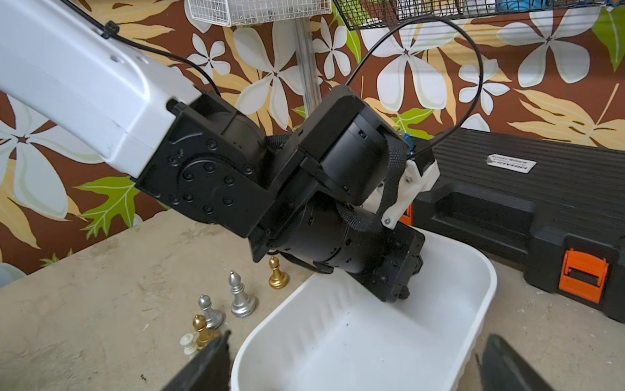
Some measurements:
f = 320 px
- What's the camera depth reading for the spot at x=148, y=141?
- 19.9 cm
- Tell me if the spot at x=279, y=357 is beyond 14 cm from the camera.
- yes
- Given the spot at x=64, y=318 and the spot at x=376, y=364, return the one closer to the camera.
- the spot at x=376, y=364
- At what distance from the camera does the spot at x=449, y=291 appear?
- 35.8 cm
- Next: the spot at x=495, y=244 or the spot at x=23, y=344, which is closer to the camera?
- the spot at x=495, y=244
- What distance separates the spot at x=148, y=141 from the spot at x=64, y=318?
- 40.1 cm
